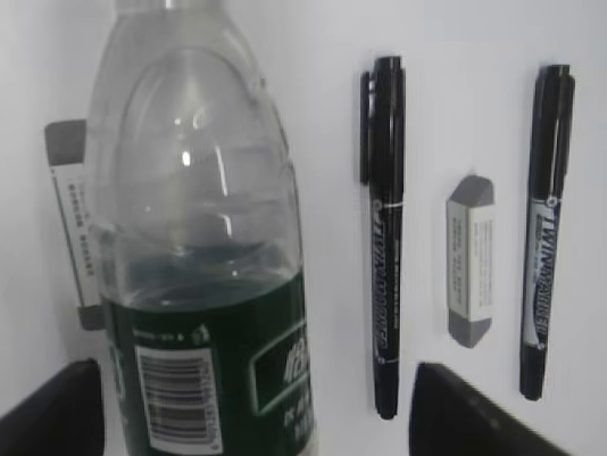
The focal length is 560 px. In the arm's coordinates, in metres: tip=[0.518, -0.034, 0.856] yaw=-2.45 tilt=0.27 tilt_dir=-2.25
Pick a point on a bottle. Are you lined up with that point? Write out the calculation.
Bottle: pixel (193, 205)
Where the gripper would land: (227, 358)
Gap right in the picture: about -0.005 m
Gap up in the picture: about 0.038 m
Picture right, in the arm's axes = (cos(yaw), sin(yaw)) = (cos(-2.45), sin(-2.45)) = (-0.770, -0.638)
Picture up, in the arm's axes = (-sin(yaw), cos(yaw)) = (0.638, -0.770)
Move = gap right * picture right + gap up * picture up = -0.005 * (-0.770, -0.638) + 0.038 * (0.638, -0.770) = (0.028, -0.026) m
Goal = tip + move = (0.518, -0.034) + (0.028, -0.026) = (0.546, -0.060) m
Distance to move = sqrt(0.028^2 + (-0.026)^2) = 0.038 m
Lined up (within 0.02 m)? 0.038 >= 0.02, so no
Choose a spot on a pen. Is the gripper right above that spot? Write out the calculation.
Pen: pixel (383, 85)
Where the gripper would land: (227, 358)
Gap right in the picture: about 0.066 m
Gap up in the picture: about 0.066 m
Picture right, in the arm's axes = (cos(yaw), sin(yaw)) = (cos(-2.45), sin(-2.45)) = (-0.770, -0.638)
Picture up, in the arm's axes = (-sin(yaw), cos(yaw)) = (0.638, -0.770)
Move = gap right * picture right + gap up * picture up = 0.066 * (-0.770, -0.638) + 0.066 * (0.638, -0.770) = (-0.009, -0.093) m
Goal = tip + move = (0.518, -0.034) + (-0.009, -0.093) = (0.509, -0.127) m
Distance to move = sqrt((-0.009)^2 + (-0.093)^2) = 0.093 m
Lined up (within 0.02 m)? 0.093 >= 0.02, so no
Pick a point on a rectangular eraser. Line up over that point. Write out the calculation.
Rectangular eraser: pixel (472, 207)
Where the gripper would land: (227, 358)
Gap right in the picture: about 0.103 m
Gap up in the picture: about 0.024 m
Picture right, in the arm's axes = (cos(yaw), sin(yaw)) = (cos(-2.45), sin(-2.45)) = (-0.770, -0.638)
Picture up, in the arm's axes = (-sin(yaw), cos(yaw)) = (0.638, -0.770)
Move = gap right * picture right + gap up * picture up = 0.103 * (-0.770, -0.638) + 0.024 * (0.638, -0.770) = (-0.064, -0.084) m
Goal = tip + move = (0.518, -0.034) + (-0.064, -0.084) = (0.454, -0.118) m
Distance to move = sqrt((-0.064)^2 + (-0.084)^2) = 0.106 m
Already lined up (within 0.02 m)? 0.106 >= 0.02, so no
